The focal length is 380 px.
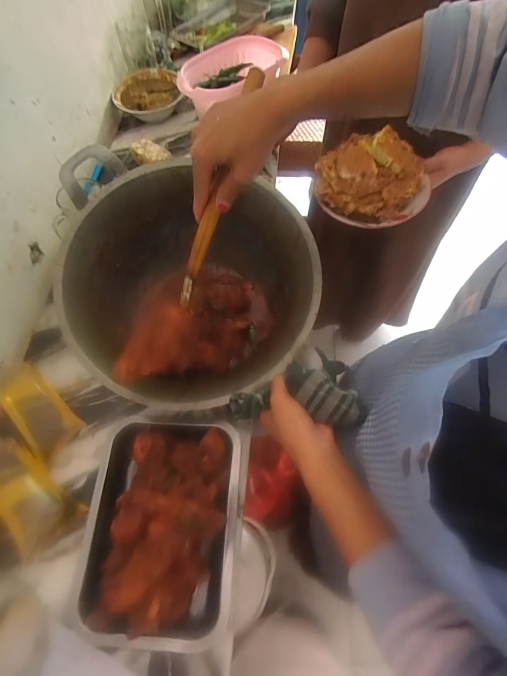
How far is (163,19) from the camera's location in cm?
100.5

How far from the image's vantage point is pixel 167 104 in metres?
0.847

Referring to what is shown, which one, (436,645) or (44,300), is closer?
(436,645)

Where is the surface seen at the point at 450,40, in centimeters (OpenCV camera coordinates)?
(16.4, -24.8, 31.3)

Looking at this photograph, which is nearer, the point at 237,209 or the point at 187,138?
the point at 237,209

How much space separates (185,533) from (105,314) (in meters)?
0.321

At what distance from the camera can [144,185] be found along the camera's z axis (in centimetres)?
56.8

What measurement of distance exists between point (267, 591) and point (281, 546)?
0.216 m

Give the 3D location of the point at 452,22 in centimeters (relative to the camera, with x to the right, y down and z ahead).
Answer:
(16.3, -25.8, 30.8)

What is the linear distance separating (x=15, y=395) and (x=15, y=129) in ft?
1.336

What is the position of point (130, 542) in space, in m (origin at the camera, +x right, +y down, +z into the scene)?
(-0.143, 0.238, 0.437)

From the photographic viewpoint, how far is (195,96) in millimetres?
758

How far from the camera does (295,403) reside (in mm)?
422

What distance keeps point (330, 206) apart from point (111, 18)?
649 millimetres

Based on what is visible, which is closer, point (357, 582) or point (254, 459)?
point (357, 582)

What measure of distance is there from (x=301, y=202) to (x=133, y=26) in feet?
3.567

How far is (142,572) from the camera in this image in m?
0.424

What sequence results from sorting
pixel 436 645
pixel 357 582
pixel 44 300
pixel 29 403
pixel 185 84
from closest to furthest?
pixel 436 645 < pixel 357 582 < pixel 29 403 < pixel 44 300 < pixel 185 84

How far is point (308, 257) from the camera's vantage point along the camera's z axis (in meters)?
0.551

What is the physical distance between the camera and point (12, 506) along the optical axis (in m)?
0.489

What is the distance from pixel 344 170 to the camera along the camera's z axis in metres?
0.634

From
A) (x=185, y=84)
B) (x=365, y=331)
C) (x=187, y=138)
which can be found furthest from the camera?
(x=365, y=331)

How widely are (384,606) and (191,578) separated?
8.92 inches
